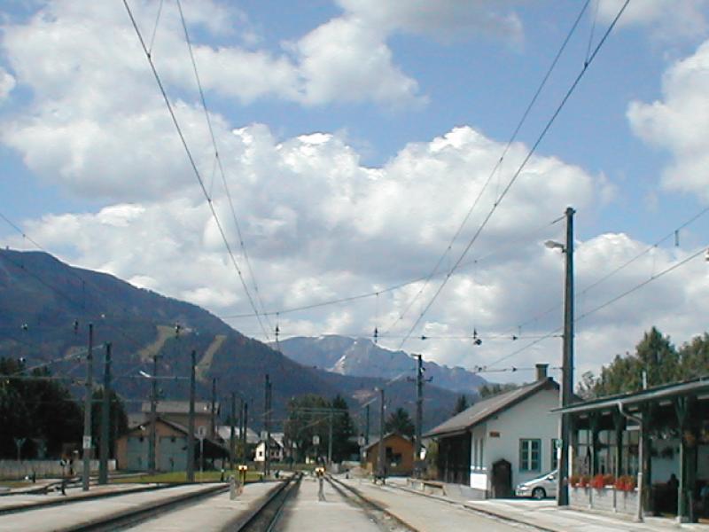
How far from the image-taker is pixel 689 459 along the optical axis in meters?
30.2

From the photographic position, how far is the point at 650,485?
3334 cm

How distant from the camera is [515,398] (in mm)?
54594

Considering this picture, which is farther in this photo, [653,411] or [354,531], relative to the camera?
[653,411]

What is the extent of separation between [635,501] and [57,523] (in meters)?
15.6

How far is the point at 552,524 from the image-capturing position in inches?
1248

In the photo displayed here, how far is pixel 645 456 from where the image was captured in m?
32.8

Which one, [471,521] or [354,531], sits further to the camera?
[471,521]

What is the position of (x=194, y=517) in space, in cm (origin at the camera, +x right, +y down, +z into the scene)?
(-438, 688, 3350)

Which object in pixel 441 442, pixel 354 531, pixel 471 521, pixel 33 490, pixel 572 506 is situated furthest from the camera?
pixel 441 442

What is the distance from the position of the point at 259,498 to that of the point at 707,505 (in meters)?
23.4

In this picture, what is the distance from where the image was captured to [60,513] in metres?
32.9

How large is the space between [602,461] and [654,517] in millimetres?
6888

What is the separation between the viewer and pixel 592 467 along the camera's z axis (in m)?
40.8

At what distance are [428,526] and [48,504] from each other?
45.0ft

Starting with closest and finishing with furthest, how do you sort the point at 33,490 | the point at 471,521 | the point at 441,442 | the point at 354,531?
the point at 354,531 → the point at 471,521 → the point at 33,490 → the point at 441,442

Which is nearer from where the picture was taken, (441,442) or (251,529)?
(251,529)

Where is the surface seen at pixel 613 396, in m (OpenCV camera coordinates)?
(7.66, 3.86, 36.16)

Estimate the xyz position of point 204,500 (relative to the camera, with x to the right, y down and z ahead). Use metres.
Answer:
(-5.76, 8.99, 46.91)

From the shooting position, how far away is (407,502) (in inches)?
1924

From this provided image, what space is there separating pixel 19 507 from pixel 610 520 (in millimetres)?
16837

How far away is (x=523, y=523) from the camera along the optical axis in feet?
107

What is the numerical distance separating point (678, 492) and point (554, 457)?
23.6 metres
